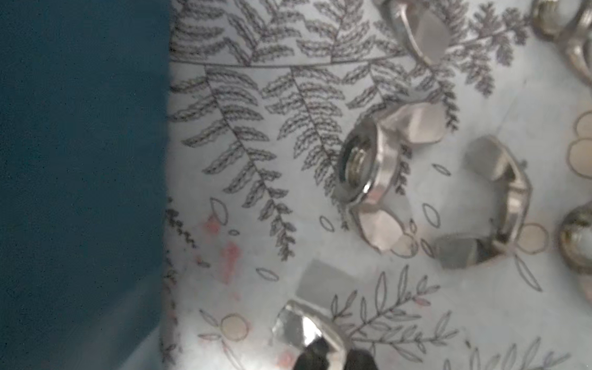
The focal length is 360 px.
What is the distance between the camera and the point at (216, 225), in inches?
4.3 inches
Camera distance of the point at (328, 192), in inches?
3.9 inches
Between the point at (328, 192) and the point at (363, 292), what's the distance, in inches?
1.1 inches
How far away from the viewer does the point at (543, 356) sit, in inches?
3.7 inches
